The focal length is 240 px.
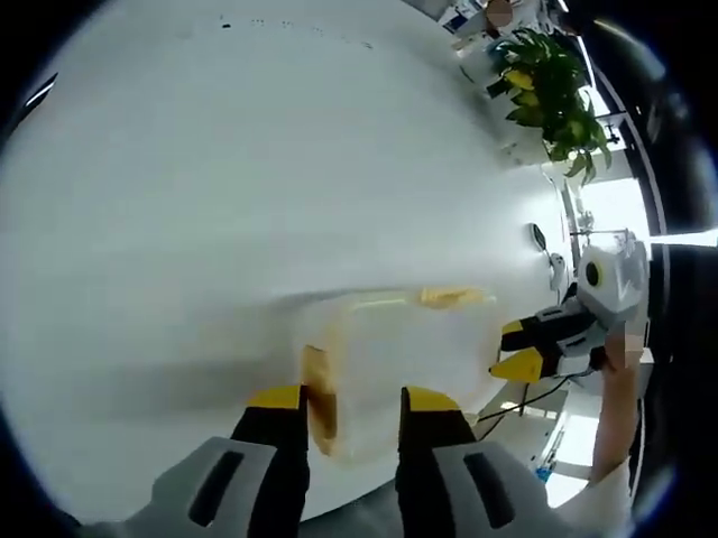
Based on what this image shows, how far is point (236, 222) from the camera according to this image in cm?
14.8

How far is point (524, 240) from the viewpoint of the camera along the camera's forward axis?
0.415m

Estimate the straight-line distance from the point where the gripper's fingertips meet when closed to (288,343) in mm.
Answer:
60

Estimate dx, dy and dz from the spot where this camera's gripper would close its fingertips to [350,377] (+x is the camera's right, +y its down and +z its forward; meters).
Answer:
(-0.002, 0.033, 0.062)

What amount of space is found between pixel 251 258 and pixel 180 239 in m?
0.055

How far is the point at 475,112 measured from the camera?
0.365 meters

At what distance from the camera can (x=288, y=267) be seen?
0.167 metres

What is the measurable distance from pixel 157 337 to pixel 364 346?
16.2 centimetres

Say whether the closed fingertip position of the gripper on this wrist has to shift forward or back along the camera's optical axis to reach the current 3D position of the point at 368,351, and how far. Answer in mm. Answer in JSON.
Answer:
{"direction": "forward", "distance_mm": 72}

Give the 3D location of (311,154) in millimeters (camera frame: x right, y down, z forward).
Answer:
(-37, -104, 179)

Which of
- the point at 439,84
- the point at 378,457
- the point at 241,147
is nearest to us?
the point at 241,147

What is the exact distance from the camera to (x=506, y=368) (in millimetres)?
157

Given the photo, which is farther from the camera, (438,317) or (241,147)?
(438,317)

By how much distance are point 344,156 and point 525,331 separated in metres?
0.244

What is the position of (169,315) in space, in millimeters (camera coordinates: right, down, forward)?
(-123, 25, 121)

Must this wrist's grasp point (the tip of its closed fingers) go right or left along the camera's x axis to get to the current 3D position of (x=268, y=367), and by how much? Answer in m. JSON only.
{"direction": "left", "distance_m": 0.060}

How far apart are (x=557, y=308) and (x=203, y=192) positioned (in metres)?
0.351

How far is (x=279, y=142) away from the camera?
0.542 feet

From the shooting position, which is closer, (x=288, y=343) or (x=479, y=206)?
(x=288, y=343)

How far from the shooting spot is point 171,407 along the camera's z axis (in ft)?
0.365

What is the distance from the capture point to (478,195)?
0.313 meters

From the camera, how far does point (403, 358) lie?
0.216m

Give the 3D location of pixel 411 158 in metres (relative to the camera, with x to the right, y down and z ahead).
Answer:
(0.063, -0.135, 0.240)

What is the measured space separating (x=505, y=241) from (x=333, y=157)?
1.078ft

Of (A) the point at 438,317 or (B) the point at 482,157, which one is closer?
(A) the point at 438,317

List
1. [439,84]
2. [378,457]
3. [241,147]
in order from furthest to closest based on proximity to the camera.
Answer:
[439,84] > [378,457] > [241,147]

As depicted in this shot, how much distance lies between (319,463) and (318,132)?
300 millimetres
